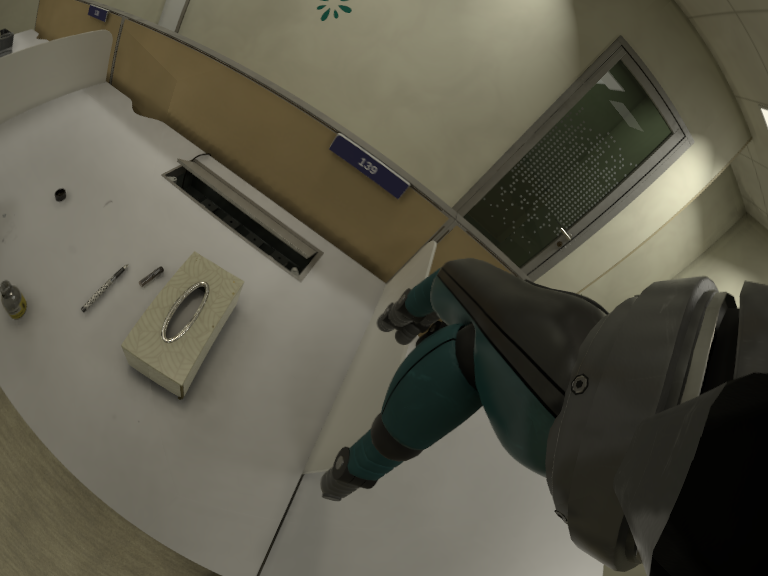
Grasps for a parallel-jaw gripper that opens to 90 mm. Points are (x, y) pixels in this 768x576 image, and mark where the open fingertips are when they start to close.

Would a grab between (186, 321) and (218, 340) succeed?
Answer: Yes

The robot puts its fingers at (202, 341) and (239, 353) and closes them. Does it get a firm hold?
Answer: No

